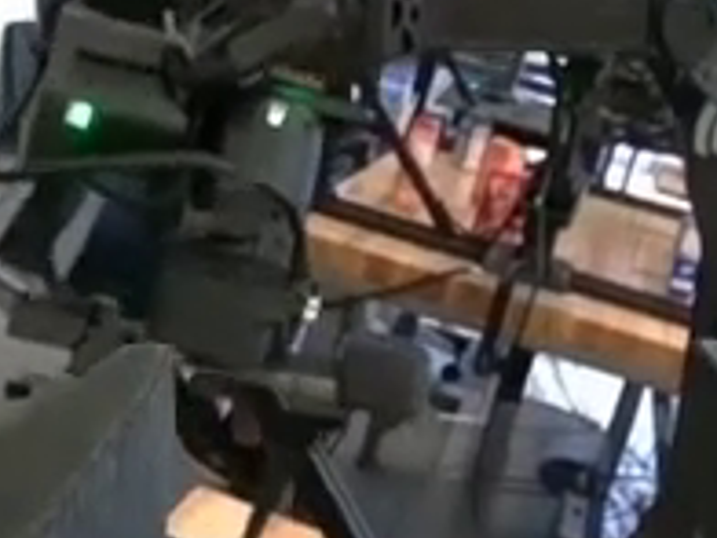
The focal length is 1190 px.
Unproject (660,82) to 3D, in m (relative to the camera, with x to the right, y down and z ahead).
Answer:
(0.144, -0.089, 0.566)

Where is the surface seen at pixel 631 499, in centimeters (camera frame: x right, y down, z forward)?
(58.7, 49.5, 260.6)

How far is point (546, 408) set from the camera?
3.042 m

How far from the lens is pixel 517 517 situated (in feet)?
8.395

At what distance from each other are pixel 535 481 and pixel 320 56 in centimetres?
232.1

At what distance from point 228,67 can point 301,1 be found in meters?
0.042

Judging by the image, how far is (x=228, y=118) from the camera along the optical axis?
0.522 metres

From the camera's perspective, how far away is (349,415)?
520 millimetres

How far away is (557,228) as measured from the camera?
185.6cm

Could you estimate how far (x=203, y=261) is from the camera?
495 mm

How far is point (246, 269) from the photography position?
1.624 feet

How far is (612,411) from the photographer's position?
117.95 inches

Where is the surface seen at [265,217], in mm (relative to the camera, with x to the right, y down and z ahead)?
(-40, -23, 511)

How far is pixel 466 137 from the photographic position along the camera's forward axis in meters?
2.284
